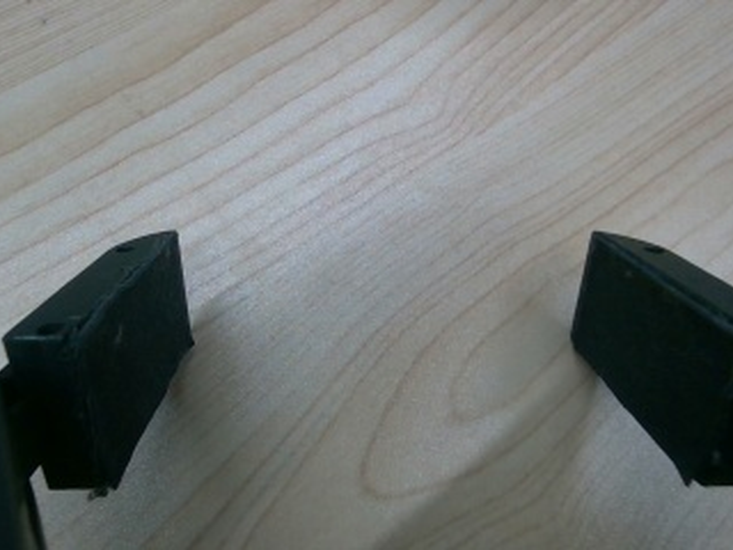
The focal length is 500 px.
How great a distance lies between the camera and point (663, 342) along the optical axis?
0.075 metres

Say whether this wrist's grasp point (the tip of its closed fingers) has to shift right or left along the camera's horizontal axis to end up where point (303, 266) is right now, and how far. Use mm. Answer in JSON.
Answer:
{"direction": "left", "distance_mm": 20}

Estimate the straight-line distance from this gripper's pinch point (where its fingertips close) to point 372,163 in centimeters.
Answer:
3.0

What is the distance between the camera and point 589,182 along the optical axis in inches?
4.75

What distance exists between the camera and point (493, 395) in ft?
0.325

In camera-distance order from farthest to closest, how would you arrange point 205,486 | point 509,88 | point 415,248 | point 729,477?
point 509,88 > point 415,248 > point 205,486 > point 729,477

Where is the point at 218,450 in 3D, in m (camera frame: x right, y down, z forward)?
(-0.028, 0.033, 0.092)

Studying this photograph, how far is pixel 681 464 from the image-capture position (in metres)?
0.073

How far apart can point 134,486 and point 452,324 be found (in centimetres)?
6.9

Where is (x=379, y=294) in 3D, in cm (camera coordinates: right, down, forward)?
(0.3, 0.4, 10.7)

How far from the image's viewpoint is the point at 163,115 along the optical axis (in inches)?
4.88

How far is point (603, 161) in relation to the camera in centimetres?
12.3

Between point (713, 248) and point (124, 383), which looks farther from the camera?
point (713, 248)

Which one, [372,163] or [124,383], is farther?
[372,163]

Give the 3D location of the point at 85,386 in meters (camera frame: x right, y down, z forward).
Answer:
(-0.035, 0.014, 0.061)

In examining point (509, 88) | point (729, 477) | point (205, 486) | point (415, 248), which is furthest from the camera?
point (509, 88)

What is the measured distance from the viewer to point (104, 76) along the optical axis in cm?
12.8

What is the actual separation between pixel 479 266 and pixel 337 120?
5.2 cm

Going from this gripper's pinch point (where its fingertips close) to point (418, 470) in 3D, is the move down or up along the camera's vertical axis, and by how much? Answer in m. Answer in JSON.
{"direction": "down", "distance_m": 0.034}

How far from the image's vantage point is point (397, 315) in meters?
0.105

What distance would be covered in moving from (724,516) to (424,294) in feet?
0.221

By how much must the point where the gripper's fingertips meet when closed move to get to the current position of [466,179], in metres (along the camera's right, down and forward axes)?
(0.018, -0.025, 0.008)

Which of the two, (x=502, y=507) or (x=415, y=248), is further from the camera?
(x=415, y=248)

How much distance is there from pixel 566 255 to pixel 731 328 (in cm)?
4.9

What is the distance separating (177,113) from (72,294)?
0.236 feet

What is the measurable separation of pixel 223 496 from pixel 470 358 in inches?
2.13

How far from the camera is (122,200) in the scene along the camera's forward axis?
11.3cm
